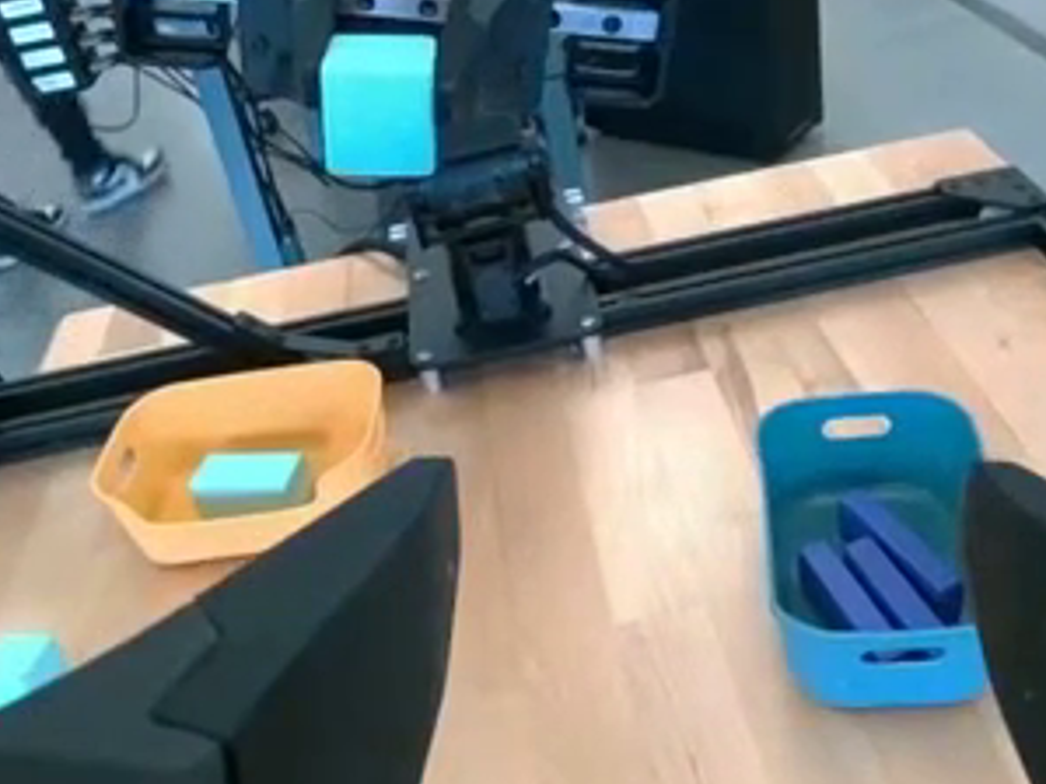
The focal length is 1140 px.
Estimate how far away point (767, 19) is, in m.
2.514
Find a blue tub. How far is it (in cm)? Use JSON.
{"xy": [879, 554], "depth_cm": 52.6}
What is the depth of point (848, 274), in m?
0.762
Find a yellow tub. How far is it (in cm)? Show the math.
Pixel: (257, 411)
Endpoints: (92, 486), (386, 443)
Apparent size = √((386 - 92)² + (486 - 443)²) = 297 px
Physical size ≈ 16.2 cm
Depth = focal length · physical size / apparent size = 1140 · 16.2 / 297 = 62.2 cm
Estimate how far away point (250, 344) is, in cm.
72.0
